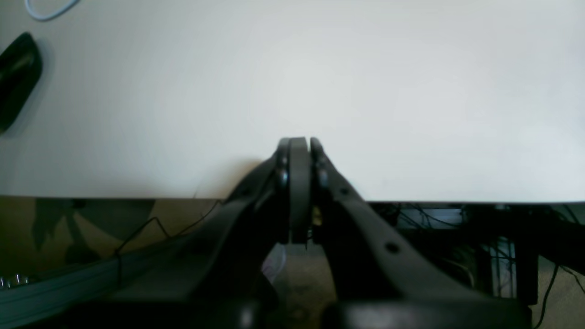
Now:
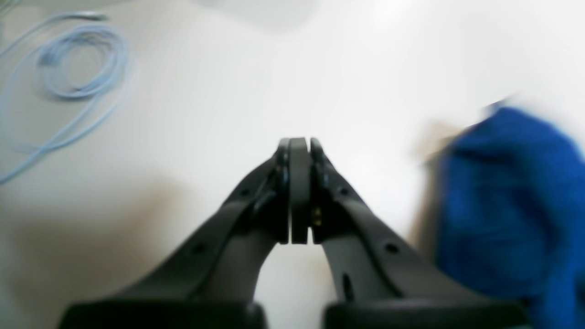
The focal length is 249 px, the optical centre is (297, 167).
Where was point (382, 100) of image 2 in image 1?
out of view
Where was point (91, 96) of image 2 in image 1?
out of view
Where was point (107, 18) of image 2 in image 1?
out of view
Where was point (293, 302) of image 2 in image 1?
[467, 59]
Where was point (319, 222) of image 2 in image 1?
on the gripper
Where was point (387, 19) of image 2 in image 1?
out of view
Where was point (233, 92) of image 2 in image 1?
out of view
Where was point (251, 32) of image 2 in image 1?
out of view
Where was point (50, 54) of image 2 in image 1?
out of view
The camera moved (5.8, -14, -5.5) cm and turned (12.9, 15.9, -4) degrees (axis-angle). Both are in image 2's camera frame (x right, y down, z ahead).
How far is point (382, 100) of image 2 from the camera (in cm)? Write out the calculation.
Same point in image 1: out of view, so can't triangulate
Depth ≈ 26.1 cm
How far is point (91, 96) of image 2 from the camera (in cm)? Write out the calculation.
Same point in image 1: out of view, so can't triangulate
Depth ≈ 27.3 cm
